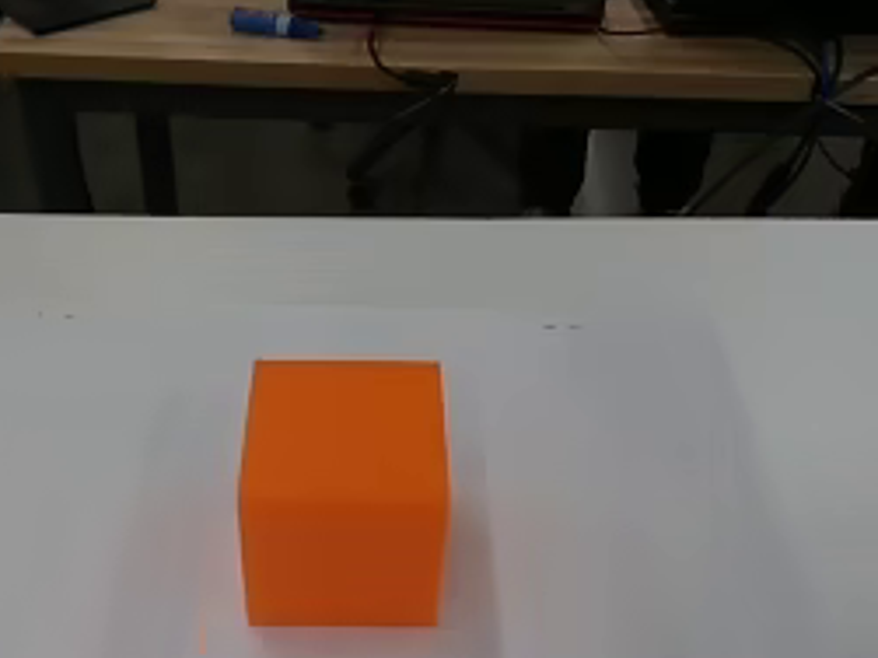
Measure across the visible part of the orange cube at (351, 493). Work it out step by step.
Real size ≈ 5.0 cm
Edges: (239, 493), (449, 493)
Size in the image = 449 − 239 = 210 px
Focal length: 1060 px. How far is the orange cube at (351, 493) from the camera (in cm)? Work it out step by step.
Depth = focal length × real size / size in the image = 1060 × 5.0 / 210 = 25.2 cm
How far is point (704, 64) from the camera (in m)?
1.154
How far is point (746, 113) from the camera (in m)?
1.173
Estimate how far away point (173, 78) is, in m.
1.188
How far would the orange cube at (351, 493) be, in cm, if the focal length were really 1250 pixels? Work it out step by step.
Depth = focal length × real size / size in the image = 1250 × 5.0 / 210 = 29.8 cm
